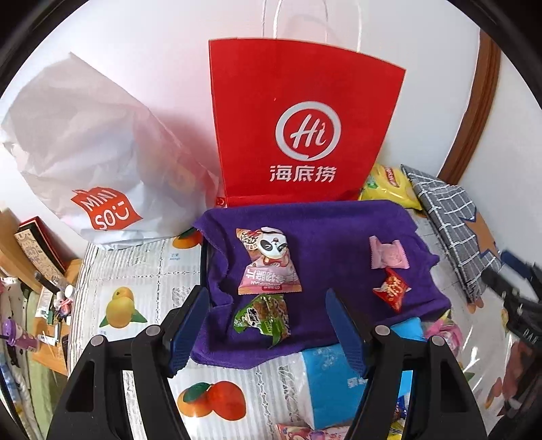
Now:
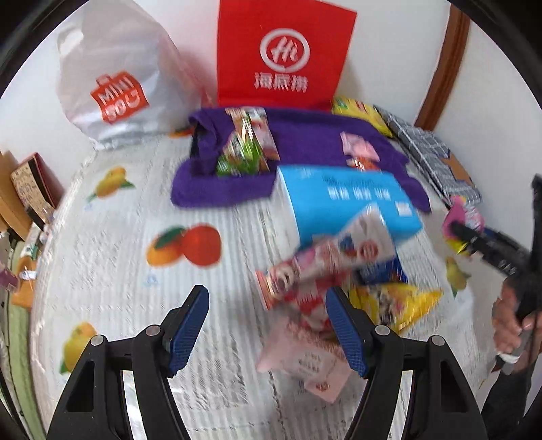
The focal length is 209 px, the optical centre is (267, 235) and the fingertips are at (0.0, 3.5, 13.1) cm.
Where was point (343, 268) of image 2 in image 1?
out of view
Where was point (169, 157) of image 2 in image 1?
[178, 277]
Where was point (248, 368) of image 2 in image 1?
out of view
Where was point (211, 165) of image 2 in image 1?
[226, 314]
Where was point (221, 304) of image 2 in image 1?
out of view
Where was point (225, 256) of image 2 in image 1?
[249, 412]
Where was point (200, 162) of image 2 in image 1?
[214, 316]
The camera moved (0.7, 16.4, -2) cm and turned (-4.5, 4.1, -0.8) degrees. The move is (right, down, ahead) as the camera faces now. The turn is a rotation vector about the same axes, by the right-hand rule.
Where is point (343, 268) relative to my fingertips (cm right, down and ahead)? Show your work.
Same point in image 1: out of view, so can't triangulate
Depth by eye ≈ 14.7 cm
Right of the camera ≈ 5.7 cm
Down from the camera ≈ 2.5 cm
From the fingertips = (right, down, depth) − fingertips = (5.7, 2.5, 14.7) − (0.0, 3.5, 13.1) = (5.7, -1.0, 1.6) cm
Is that point where the fingertips would close? no
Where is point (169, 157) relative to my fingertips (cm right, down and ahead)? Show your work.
Same point in image 1: (178, 277)
Lens distortion: too large to triangulate
Depth by eye ≈ 27.9 cm
Right of the camera ≈ -15.0 cm
Down from the camera ≈ -12.0 cm
From the fingertips = (right, down, depth) − fingertips = (-15.0, -12.0, 27.9) − (0.0, 3.5, 13.1) = (-15.0, -15.5, 14.8) cm
Is that point where the fingertips would close? no
